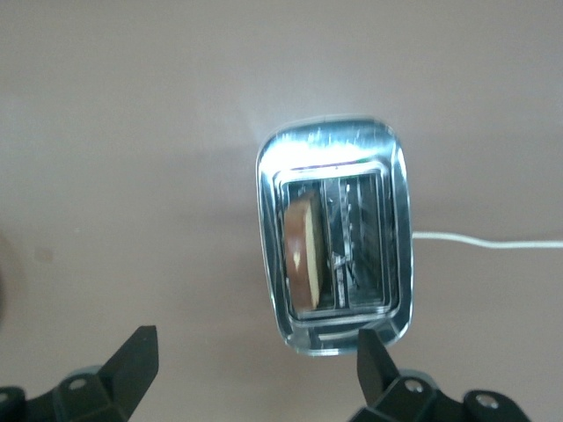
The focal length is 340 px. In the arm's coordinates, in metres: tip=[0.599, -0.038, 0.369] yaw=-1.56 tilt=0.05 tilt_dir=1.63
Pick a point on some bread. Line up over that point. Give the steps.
Bread: at (303, 243)
Where the gripper would land: (280, 248)
Gap right in the image ≈ 0.024 m
Gap up in the image ≈ 0.015 m
Image right, in the arm's axes = (cos(yaw), sin(yaw)) = (cos(-1.56), sin(-1.56)) = (0.011, -1.000)
Image up, in the arm's axes = (-sin(yaw), cos(yaw)) = (1.000, 0.011)
Move = gap right · image right + gap up · image up = 0.024 · (0.011, -1.000) + 0.015 · (1.000, 0.011) = (0.015, -0.024) m
Goal = tip + move = (0.599, -0.038) + (0.015, -0.024) = (0.614, -0.062) m
Length of the move = √(0.015² + (-0.024)²) = 0.028 m
Lined up before moving (within 0.02 m)? 0.028 ≥ 0.02, so no
